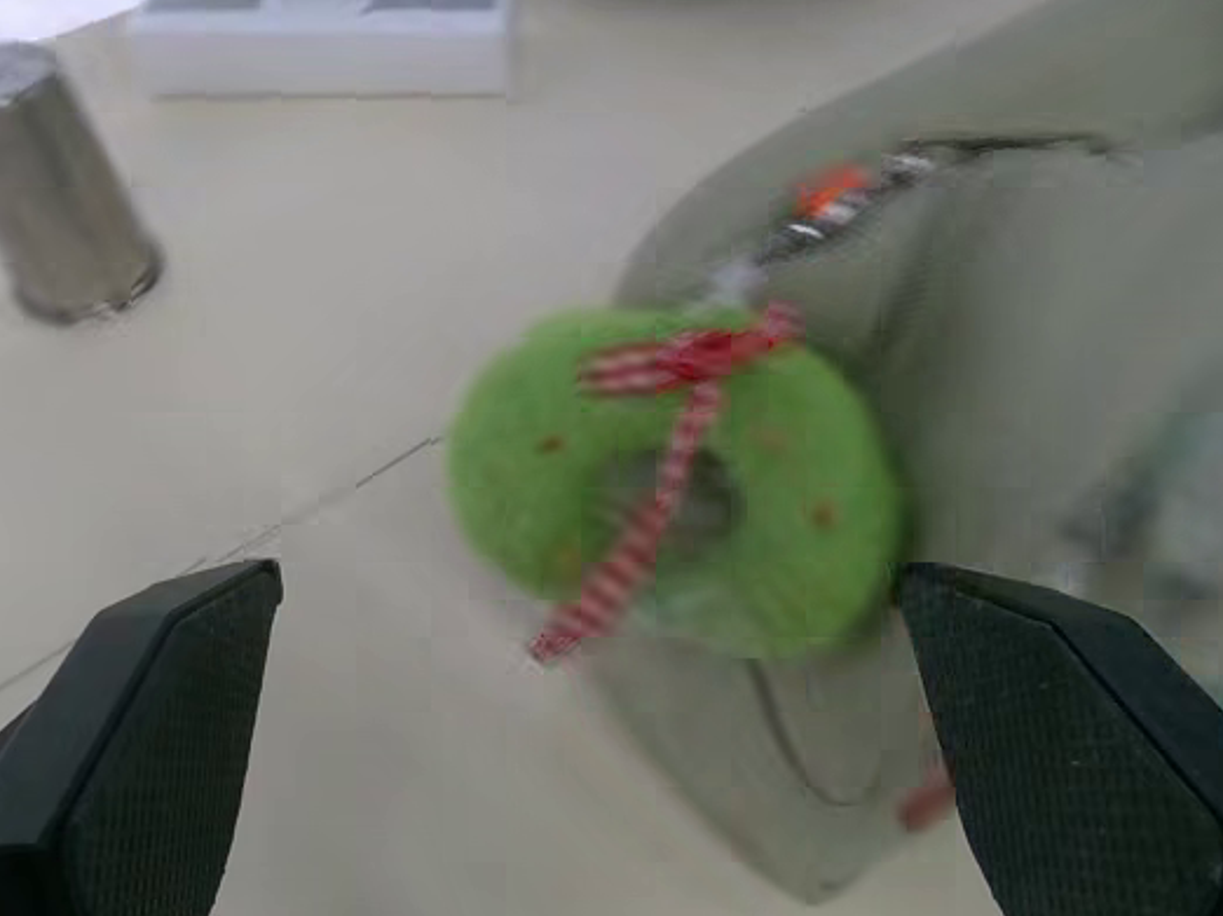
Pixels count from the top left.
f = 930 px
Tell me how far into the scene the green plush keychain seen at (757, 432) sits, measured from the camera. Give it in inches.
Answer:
5.3 inches
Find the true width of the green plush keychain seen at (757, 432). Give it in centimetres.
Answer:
7.0 centimetres
